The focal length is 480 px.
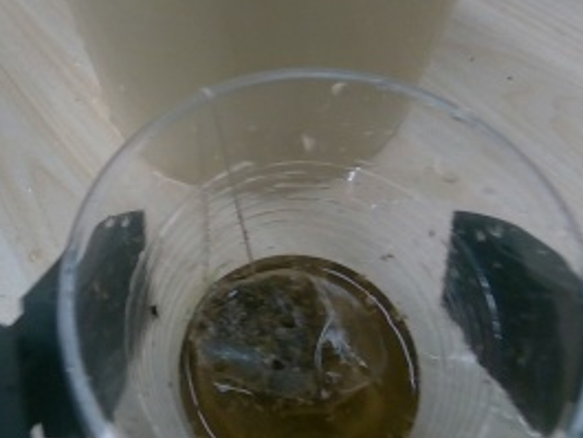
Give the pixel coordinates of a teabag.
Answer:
[284, 331]

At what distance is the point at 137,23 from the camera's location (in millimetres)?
127

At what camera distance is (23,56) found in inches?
8.43

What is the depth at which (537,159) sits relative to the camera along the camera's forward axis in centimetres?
19.9

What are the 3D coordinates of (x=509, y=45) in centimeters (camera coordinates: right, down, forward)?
(10.4, -8.3, 23.5)

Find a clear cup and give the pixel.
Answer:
(333, 276)

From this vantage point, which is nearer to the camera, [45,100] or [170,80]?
[170,80]

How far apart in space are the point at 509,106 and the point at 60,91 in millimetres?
197

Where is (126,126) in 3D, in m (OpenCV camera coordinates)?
(-0.065, -0.036, 0.182)

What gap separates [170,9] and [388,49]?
6.8cm

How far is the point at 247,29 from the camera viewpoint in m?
0.111

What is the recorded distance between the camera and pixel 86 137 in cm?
19.2

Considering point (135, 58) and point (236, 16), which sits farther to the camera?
point (135, 58)

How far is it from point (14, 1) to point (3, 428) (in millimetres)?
257

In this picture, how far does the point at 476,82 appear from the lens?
22.0 centimetres

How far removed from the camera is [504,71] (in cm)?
22.5

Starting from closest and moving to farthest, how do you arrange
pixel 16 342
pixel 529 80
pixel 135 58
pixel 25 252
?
1. pixel 16 342
2. pixel 135 58
3. pixel 25 252
4. pixel 529 80

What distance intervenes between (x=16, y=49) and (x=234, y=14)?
0.157m

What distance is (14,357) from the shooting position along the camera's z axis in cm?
5.8
